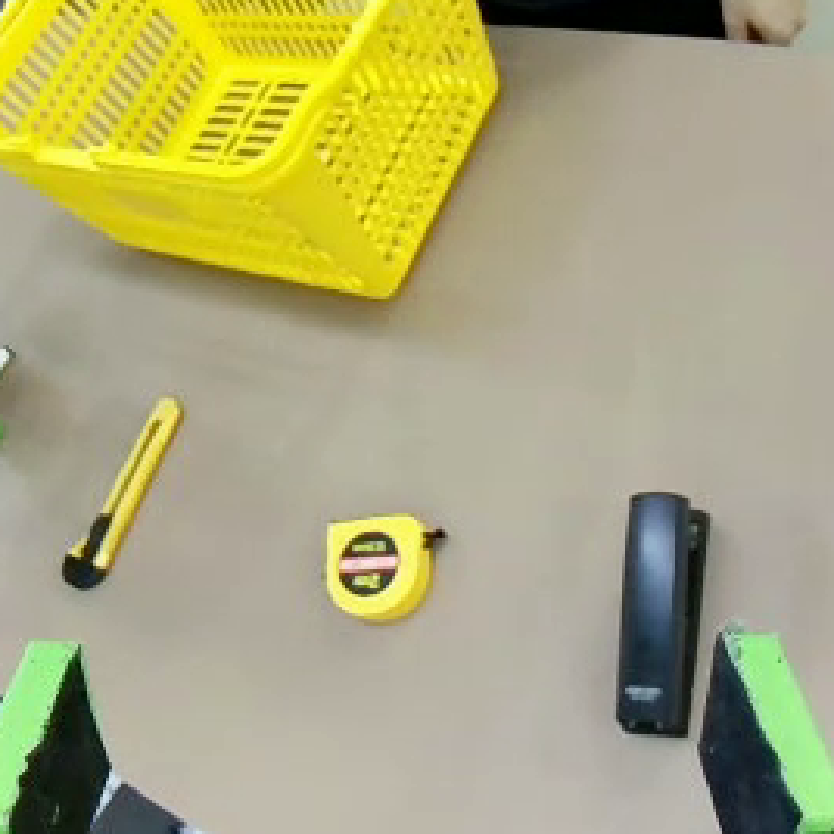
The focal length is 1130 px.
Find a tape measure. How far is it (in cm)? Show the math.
Position in the image: (378, 555)
Edge pixels: (328, 567), (431, 567)
Apparent size = 431 - 328 = 103 px
Physical size ~ 6.0 cm
Depth = focal length * physical size / apparent size = 1130 * 6.0 / 103 = 65.8 cm
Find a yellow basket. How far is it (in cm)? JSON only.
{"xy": [241, 70], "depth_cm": 93.0}
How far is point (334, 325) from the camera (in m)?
0.754
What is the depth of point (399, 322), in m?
0.733
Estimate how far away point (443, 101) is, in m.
0.719
